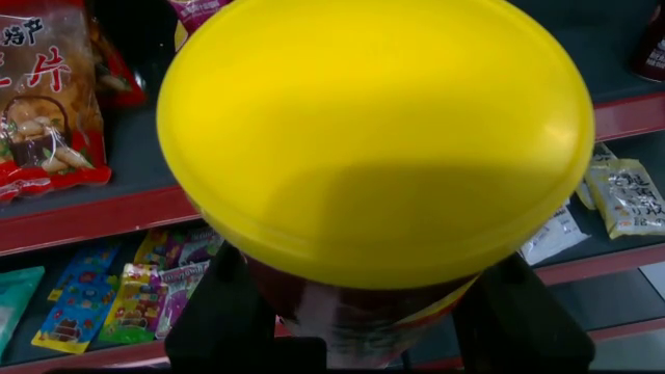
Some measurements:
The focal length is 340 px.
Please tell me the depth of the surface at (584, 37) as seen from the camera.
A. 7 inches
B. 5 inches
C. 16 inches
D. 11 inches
C
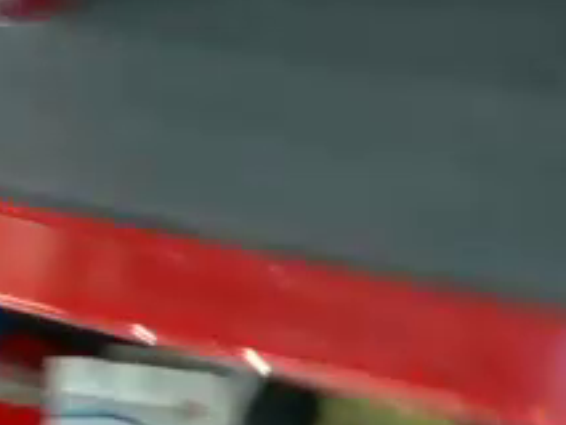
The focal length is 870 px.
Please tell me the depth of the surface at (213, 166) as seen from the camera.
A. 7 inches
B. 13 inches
B
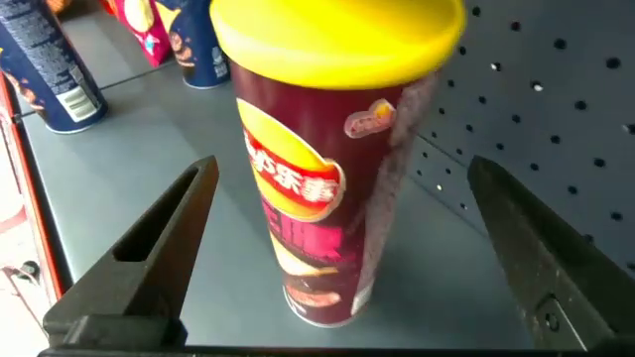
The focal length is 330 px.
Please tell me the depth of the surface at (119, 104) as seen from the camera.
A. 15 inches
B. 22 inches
A
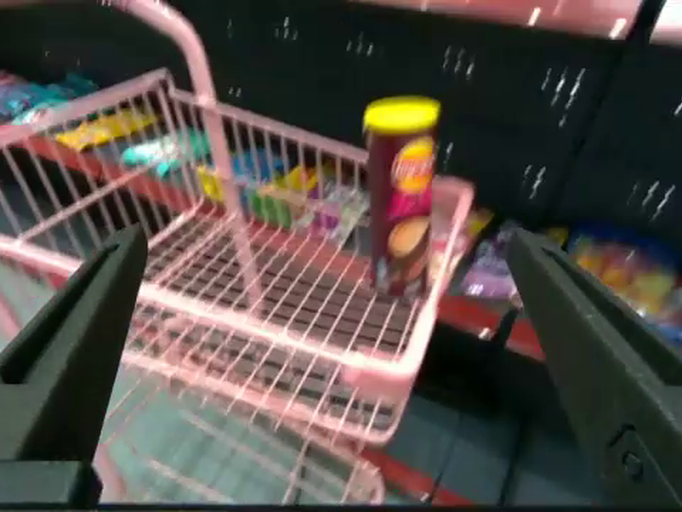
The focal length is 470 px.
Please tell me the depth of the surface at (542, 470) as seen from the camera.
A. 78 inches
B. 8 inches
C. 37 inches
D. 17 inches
C
